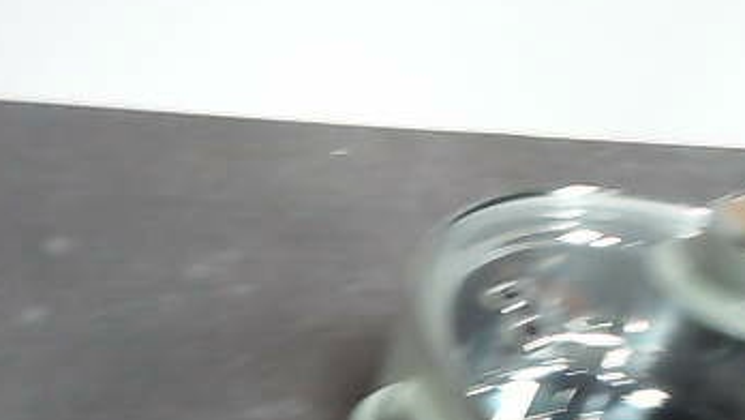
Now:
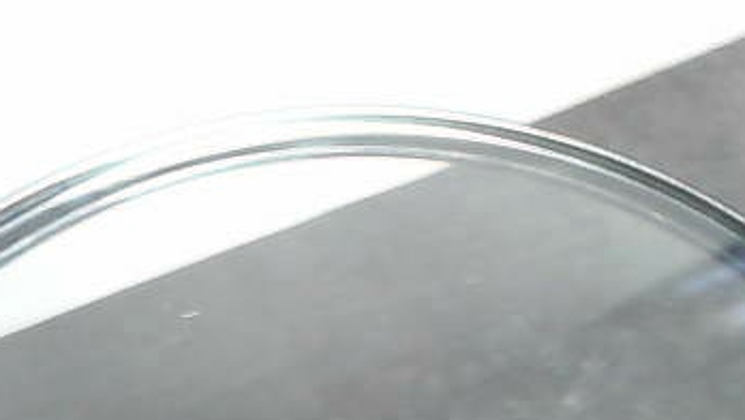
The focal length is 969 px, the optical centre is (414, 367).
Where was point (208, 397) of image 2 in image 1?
[336, 204]
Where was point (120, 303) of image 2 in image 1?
[277, 125]
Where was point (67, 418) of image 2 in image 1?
[203, 174]
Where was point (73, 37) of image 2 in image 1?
out of view
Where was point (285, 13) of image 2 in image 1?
out of view
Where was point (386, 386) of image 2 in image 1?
hidden
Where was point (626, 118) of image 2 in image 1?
out of view
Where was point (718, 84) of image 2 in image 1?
out of view
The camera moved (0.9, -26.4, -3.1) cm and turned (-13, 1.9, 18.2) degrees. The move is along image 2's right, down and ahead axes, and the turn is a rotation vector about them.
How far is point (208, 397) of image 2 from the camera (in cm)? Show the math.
In image 1: (336, 204)
Lens distortion: small
Without the rotation = (336, 204) rotated by (13, -1.9, -18.2) degrees = (211, 9)
Parallax in y = 9 − 397 = -388 px
Pixels from centre = 9 − 367 = -358 px
Depth = (focal length × move down − pixels from centre × move ahead) / parallax = (969 × (-26.4) − (-358) × (-3.1)) / (-388) = (-25581.6 − 1109.8) / (-388) = -26691.4 / (-388) = 68.8 cm
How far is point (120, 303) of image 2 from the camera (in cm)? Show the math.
In image 1: (277, 125)
Lens distortion: small
Without the rotation = (277, 125) rotated by (13, -1.9, -18.2) degrees = (120, -58)
Parallax in y = -58 − 303 = -361 px
Pixels from centre = -58 − 367 = -425 px
Depth = (focal length × move down − pixels from centre × move ahead) / parallax = (969 × (-26.4) − (-425) × (-3.1)) / (-361) = (-25581.6 − 1317.5) / (-361) = -26899.1 / (-361) = 74.5 cm
